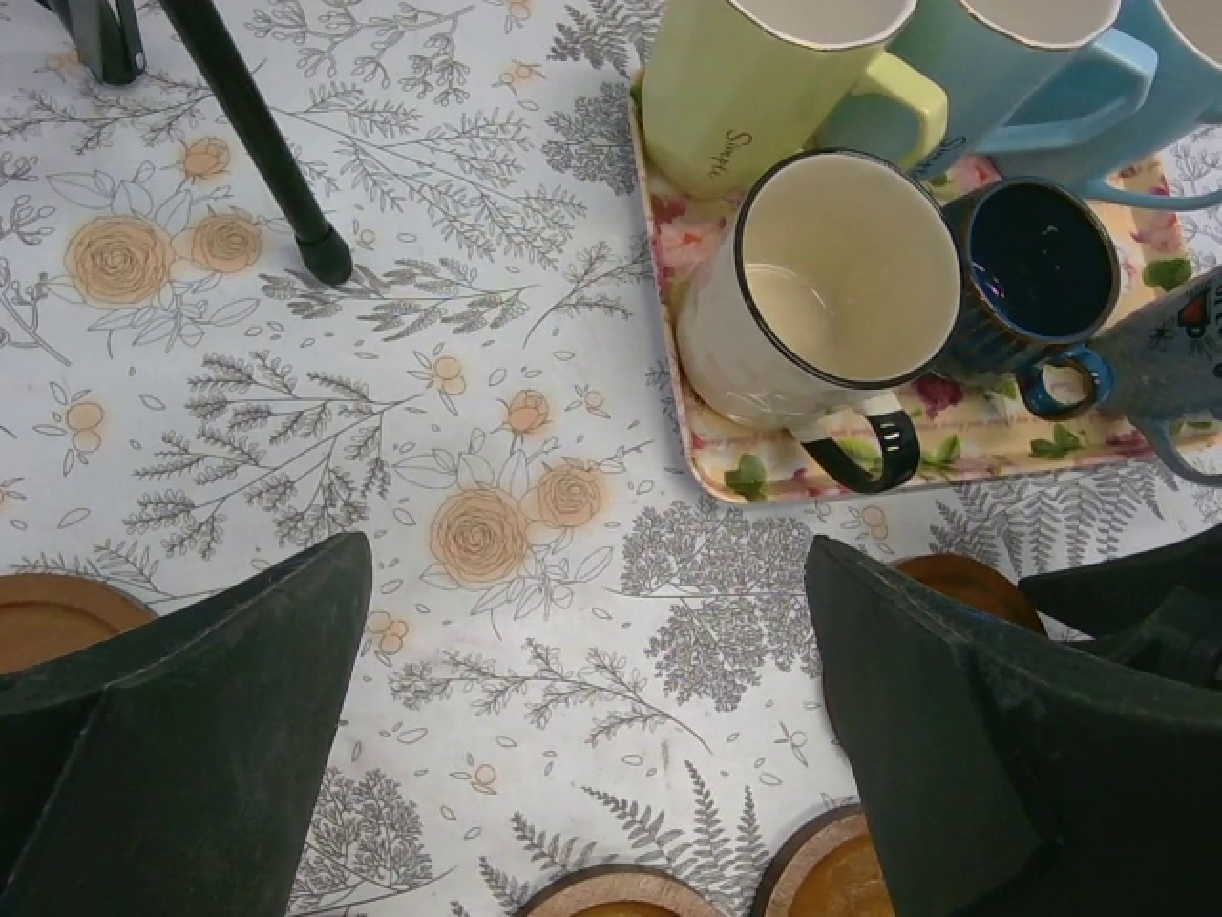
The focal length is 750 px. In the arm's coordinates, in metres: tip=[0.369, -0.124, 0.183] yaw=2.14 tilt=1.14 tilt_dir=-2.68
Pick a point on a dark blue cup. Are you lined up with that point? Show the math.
Dark blue cup: at (1037, 256)
Where the gripper would land if it went straight down: (502, 606)
Offset right in the image: about 0.223 m
Offset up in the image: about 0.150 m
Image right, in the arm's axes = (cos(yaw), sin(yaw)) = (cos(2.14), sin(2.14)) = (-0.539, 0.842)
Image up, in the arm's axes = (-sin(yaw), cos(yaw)) = (-0.842, -0.539)
Move = offset right * image right + offset up * image up = 0.223 * (-0.539, 0.842) + 0.150 * (-0.842, -0.539) = (-0.246, 0.107) m
Target = tip + move = (0.369, -0.124) + (-0.246, 0.107) = (0.123, -0.017) m
Length of the move = sqrt((-0.246)^2 + 0.107^2) = 0.268 m
Lined up (within 0.02 m)? 0.268 >= 0.02, so no
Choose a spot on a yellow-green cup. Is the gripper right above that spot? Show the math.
Yellow-green cup: at (745, 75)
Where the gripper would land if it went straight down: (502, 606)
Offset right in the image: about 0.067 m
Offset up in the image: about 0.175 m
Image right, in the arm's axes = (cos(yaw), sin(yaw)) = (cos(2.14), sin(2.14)) = (-0.539, 0.842)
Image up, in the arm's axes = (-sin(yaw), cos(yaw)) = (-0.842, -0.539)
Move = offset right * image right + offset up * image up = 0.067 * (-0.539, 0.842) + 0.175 * (-0.842, -0.539) = (-0.183, -0.038) m
Target = tip + move = (0.369, -0.124) + (-0.183, -0.038) = (0.186, -0.162) m
Length of the move = sqrt((-0.183)^2 + (-0.038)^2) = 0.187 m
Lined up (within 0.02 m)? 0.187 >= 0.02, so no
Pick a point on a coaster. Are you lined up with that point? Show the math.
Coaster: at (52, 616)
Where the gripper would land if it went straight down: (502, 606)
Offset right in the image: about -0.159 m
Offset up in the image: about -0.007 m
Image right, in the arm's axes = (cos(yaw), sin(yaw)) = (cos(2.14), sin(2.14)) = (-0.539, 0.842)
Image up, in the arm's axes = (-sin(yaw), cos(yaw)) = (-0.842, -0.539)
Move = offset right * image right + offset up * image up = -0.159 * (-0.539, 0.842) + (-0.007) * (-0.842, -0.539) = (0.092, -0.130) m
Target = tip + move = (0.369, -0.124) + (0.092, -0.130) = (0.461, -0.254) m
Length of the move = sqrt(0.092^2 + (-0.130)^2) = 0.159 m
Lined up (within 0.02 m)? 0.159 >= 0.02, so no
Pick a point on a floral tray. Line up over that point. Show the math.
Floral tray: at (978, 434)
Where the gripper would land if it went straight down: (502, 606)
Offset right in the image: about 0.226 m
Offset up in the image: about 0.084 m
Image right, in the arm's axes = (cos(yaw), sin(yaw)) = (cos(2.14), sin(2.14)) = (-0.539, 0.842)
Image up, in the arm's axes = (-sin(yaw), cos(yaw)) = (-0.842, -0.539)
Move = offset right * image right + offset up * image up = 0.226 * (-0.539, 0.842) + 0.084 * (-0.842, -0.539) = (-0.193, 0.145) m
Target = tip + move = (0.369, -0.124) + (-0.193, 0.145) = (0.176, 0.021) m
Length of the move = sqrt((-0.193)^2 + 0.145^2) = 0.241 m
Lined up before moving (within 0.02 m)? 0.241 >= 0.02, so no
